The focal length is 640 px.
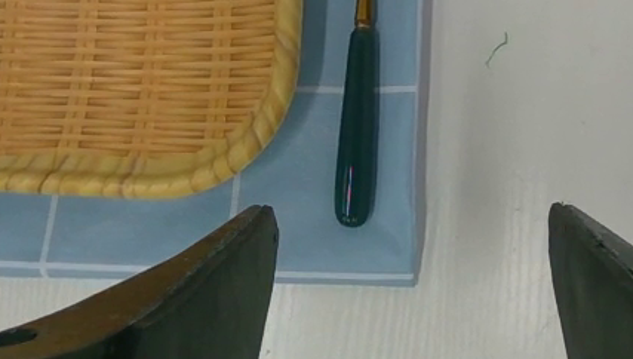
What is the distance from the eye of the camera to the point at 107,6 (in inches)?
11.70

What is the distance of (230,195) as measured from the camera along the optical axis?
0.293 metres

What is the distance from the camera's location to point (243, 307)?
0.124 m

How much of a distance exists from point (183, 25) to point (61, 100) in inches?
2.45

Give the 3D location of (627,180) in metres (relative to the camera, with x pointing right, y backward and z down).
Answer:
(0.137, -0.265, 0.001)

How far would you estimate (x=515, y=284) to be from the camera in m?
0.276

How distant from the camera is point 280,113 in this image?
268 mm

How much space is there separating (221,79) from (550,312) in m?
0.175

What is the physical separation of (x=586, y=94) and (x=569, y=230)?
0.544ft

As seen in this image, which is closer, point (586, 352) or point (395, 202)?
point (586, 352)

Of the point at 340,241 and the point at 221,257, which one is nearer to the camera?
the point at 221,257

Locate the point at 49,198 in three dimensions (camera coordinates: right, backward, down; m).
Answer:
(-0.116, -0.307, 0.008)

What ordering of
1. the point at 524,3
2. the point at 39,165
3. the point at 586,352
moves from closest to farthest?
the point at 586,352
the point at 524,3
the point at 39,165

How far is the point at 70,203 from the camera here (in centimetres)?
30.5

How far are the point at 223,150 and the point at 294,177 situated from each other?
0.109ft

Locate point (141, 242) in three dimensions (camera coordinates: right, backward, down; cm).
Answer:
(-7.5, -30.0, 2.7)

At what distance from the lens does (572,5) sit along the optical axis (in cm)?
26.7

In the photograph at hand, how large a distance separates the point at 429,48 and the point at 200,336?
0.205m

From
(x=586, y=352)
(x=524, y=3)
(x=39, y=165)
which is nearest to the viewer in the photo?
(x=586, y=352)

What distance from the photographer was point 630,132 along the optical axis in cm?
26.4

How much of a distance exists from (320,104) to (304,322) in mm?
97

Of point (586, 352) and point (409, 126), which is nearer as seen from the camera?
point (586, 352)

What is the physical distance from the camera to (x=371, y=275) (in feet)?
0.921
